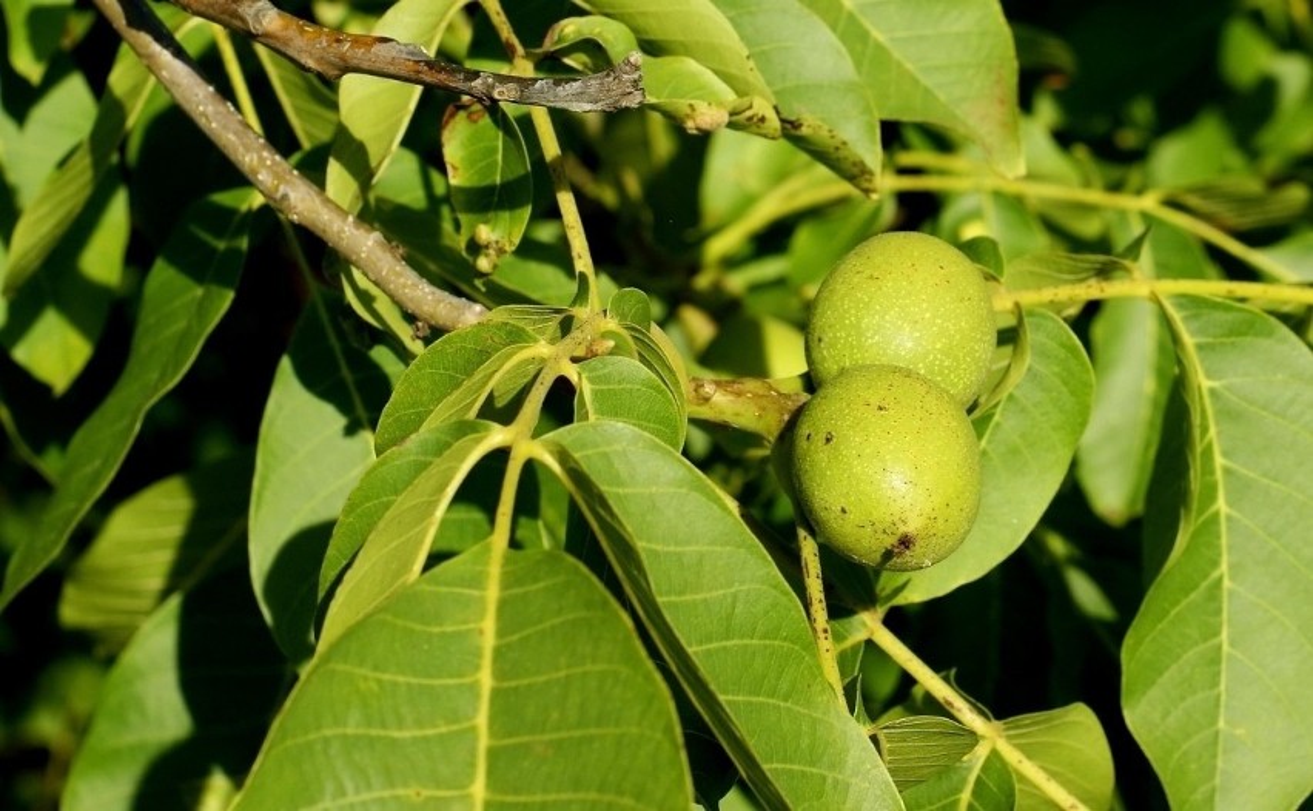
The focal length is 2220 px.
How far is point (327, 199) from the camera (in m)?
0.505
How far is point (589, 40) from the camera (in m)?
0.514
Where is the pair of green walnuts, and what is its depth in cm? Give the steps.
Pixel: (896, 401)
Endpoints: (880, 565), (911, 232)
Apparent span = √((911 - 880)² + (565 - 232)²) = 334 px
True span ≈ 7.2 cm
Distance = focal length · true span / apparent span = 2220 · 7.2 / 334 = 47.9 cm
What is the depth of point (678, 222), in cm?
72.9
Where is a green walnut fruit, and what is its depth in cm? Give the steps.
Pixel: (886, 467)
Endpoints: (842, 372), (933, 563)
Apparent span = √((933 - 842)² + (563 - 372)²) = 212 px
True span ≈ 4.5 cm
Distance = focal length · true span / apparent span = 2220 · 4.5 / 212 = 47.1 cm
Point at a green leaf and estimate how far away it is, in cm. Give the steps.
Pixel: (308, 463)
Endpoints: (284, 651), (339, 299)
Apparent span = √((339 - 284)² + (651 - 299)²) = 356 px
True span ≈ 9.0 cm
Distance = focal length · true span / apparent span = 2220 · 9.0 / 356 = 56.1 cm
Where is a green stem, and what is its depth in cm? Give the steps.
Pixel: (819, 609)
Endpoints: (802, 524), (840, 700)
Apparent span = √((840 - 802)² + (700 - 524)²) = 180 px
True span ≈ 3.8 cm
Distance = focal length · true span / apparent span = 2220 · 3.8 / 180 = 46.9 cm
